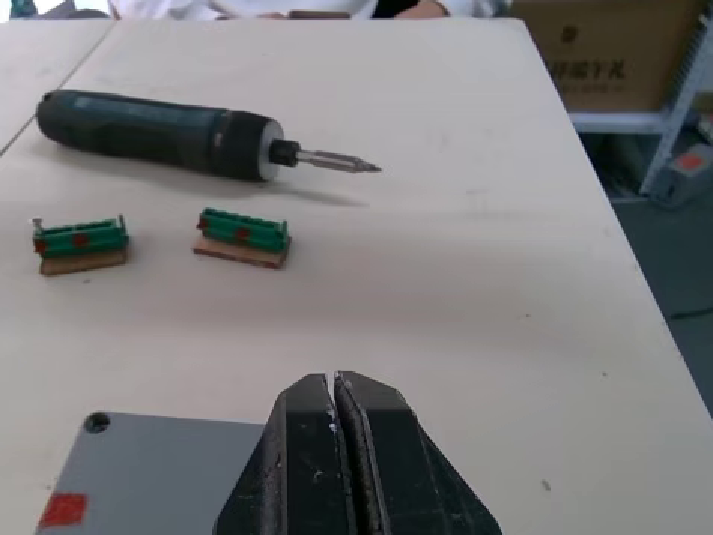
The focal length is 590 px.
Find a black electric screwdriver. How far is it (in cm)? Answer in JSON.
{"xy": [232, 143], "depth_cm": 33.4}
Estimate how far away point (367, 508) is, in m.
0.065
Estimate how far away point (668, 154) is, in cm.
136.7
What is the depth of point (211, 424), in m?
0.170
